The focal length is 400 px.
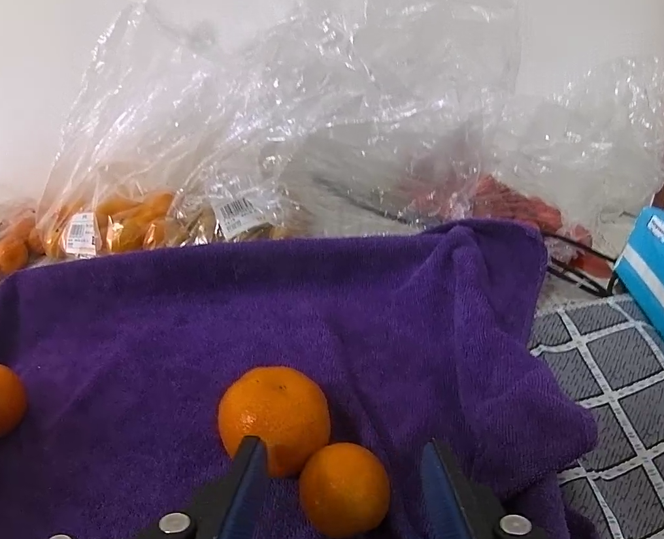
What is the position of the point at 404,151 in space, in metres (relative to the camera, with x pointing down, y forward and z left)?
(-0.076, 0.246, -0.045)

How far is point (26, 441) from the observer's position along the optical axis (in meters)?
0.15

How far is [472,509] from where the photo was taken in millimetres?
71

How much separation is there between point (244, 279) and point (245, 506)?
17.3 centimetres

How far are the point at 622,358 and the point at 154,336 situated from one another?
0.27 metres

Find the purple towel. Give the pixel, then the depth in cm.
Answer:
(180, 330), 22.1 cm

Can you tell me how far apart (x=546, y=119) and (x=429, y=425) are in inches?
12.18

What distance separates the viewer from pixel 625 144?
273 mm

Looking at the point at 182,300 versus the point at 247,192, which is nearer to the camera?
the point at 182,300

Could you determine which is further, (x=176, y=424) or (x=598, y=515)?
(x=176, y=424)

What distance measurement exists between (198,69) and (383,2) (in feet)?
0.62

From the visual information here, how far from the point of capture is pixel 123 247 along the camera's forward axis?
29.3cm

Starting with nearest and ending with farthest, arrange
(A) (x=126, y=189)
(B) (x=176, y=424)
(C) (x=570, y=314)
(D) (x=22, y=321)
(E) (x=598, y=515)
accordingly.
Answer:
1. (E) (x=598, y=515)
2. (B) (x=176, y=424)
3. (C) (x=570, y=314)
4. (D) (x=22, y=321)
5. (A) (x=126, y=189)

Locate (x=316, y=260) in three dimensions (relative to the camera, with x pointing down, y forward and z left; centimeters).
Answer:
(-0.5, 23.6, 0.9)

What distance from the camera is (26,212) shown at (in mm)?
364

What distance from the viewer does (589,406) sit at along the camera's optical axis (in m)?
0.16

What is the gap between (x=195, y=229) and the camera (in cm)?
27.7

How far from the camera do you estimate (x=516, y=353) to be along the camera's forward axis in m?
0.15
